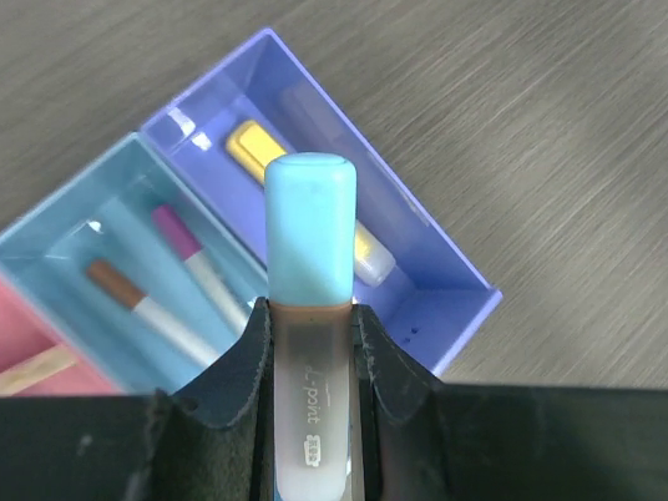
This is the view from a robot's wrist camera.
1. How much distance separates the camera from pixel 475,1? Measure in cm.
32.5 centimeters
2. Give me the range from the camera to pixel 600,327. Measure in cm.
35.0 centimeters
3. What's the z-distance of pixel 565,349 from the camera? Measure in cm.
34.1 centimeters
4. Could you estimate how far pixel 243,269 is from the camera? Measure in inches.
10.6 inches
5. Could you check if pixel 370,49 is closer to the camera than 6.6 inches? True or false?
false
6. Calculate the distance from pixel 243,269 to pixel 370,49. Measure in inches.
6.2 inches
